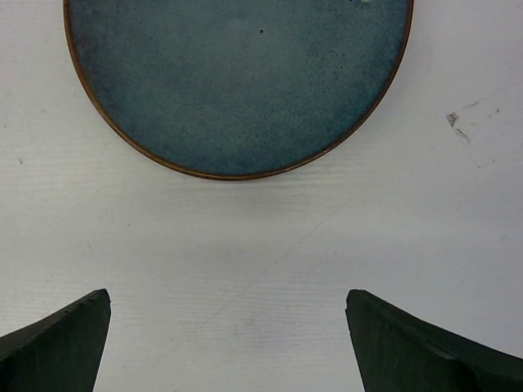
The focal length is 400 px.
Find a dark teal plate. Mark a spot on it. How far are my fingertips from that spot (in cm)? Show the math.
Where the fingertips would meet: at (225, 301), depth ≈ 14.9 cm
Dark teal plate: at (224, 85), depth ≈ 26.7 cm
Forward = object depth - fingertip depth = 26.7 - 14.9 = 11.8 cm
Right of the fingertips ≈ -0.2 cm
Down from the fingertips ≈ -12.7 cm
Distance = √(forward² + right² + down²) = √(11.8² + (-0.2)² + (-12.7)²) = 17.3 cm
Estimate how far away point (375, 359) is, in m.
0.119
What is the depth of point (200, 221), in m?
0.292
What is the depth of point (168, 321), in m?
0.302
